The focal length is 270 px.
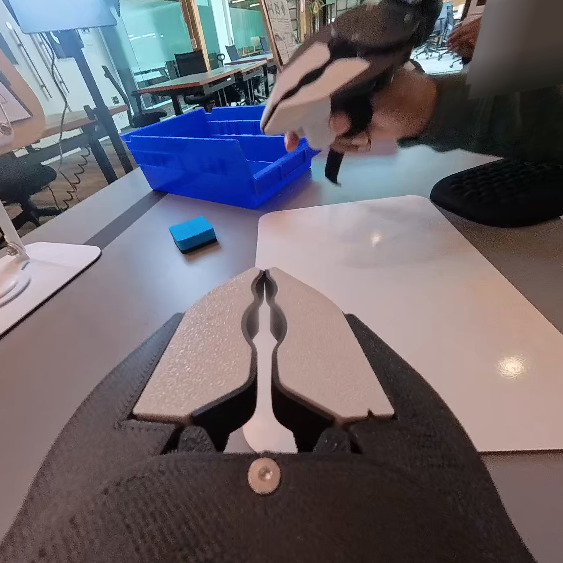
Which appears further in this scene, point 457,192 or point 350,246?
point 457,192

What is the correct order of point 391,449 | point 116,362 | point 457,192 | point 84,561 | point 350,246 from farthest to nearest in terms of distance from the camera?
point 457,192 → point 350,246 → point 116,362 → point 391,449 → point 84,561

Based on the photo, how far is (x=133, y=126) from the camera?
12.209 ft

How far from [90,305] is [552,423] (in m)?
0.394

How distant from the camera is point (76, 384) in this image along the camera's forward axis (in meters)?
0.214

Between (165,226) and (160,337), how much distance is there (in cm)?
37.6

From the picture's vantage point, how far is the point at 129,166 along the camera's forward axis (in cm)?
76.9

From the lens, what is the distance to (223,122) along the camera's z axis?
586 mm

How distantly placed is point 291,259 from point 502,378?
0.205m

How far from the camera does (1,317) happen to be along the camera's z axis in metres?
0.280

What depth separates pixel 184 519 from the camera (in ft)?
0.139

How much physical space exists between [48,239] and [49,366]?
29.9cm

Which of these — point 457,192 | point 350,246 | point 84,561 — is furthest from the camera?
point 457,192

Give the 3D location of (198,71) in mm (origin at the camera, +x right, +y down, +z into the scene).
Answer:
(-1348, -3349, 4380)

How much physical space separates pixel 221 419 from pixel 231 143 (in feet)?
1.181

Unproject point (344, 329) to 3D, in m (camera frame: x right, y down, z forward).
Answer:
(0.020, 0.016, 0.091)

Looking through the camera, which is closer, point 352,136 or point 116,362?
point 116,362

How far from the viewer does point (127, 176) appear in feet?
2.078

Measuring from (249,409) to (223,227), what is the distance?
1.132 feet

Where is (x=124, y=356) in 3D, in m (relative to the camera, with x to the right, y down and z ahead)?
(-0.140, 0.067, 0.231)

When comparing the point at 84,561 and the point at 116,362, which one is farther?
the point at 116,362

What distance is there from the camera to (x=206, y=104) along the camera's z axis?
3580 millimetres

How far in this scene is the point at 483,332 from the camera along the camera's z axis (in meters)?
0.216
